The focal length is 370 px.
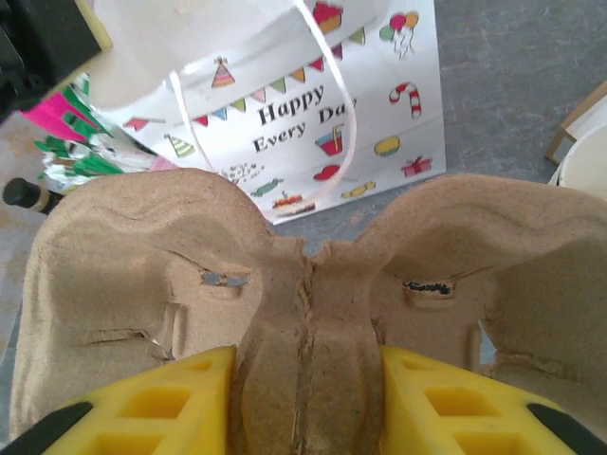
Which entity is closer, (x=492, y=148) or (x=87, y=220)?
(x=87, y=220)

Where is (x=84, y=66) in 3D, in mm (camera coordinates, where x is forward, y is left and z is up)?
(202, 122, 87)

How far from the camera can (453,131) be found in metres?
0.42

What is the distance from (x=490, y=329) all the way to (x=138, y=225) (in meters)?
0.10

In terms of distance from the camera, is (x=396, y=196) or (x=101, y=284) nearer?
(x=101, y=284)

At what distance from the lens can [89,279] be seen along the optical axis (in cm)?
10.6

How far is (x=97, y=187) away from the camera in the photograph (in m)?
0.09

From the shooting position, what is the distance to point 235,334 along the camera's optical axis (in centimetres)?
11.2

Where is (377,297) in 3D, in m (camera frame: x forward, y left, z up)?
(0.101, -0.019, -0.020)

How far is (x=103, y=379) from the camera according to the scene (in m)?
0.11

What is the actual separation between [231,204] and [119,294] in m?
0.06

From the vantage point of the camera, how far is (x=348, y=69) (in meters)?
0.25

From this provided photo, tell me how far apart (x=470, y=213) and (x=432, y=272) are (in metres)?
0.03

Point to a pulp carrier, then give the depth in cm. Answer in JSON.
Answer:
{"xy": [313, 285], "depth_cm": 8.0}

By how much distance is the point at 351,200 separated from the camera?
439mm

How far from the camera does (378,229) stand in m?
0.08

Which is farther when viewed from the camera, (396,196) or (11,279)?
(11,279)

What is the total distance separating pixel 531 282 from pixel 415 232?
0.161 feet
